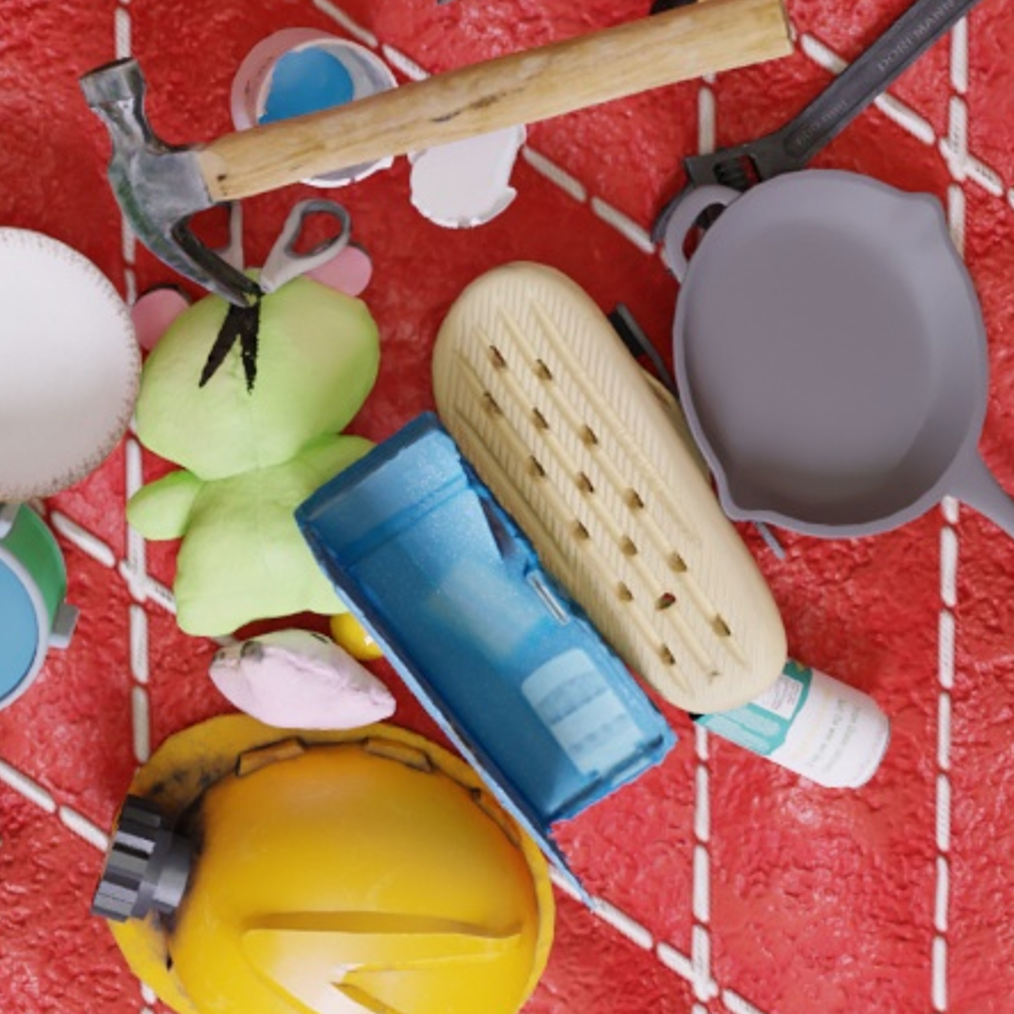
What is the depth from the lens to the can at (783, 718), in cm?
113.8
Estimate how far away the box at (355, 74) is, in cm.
106.5
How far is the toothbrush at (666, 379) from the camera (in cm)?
114.2
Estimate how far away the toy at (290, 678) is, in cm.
112.7
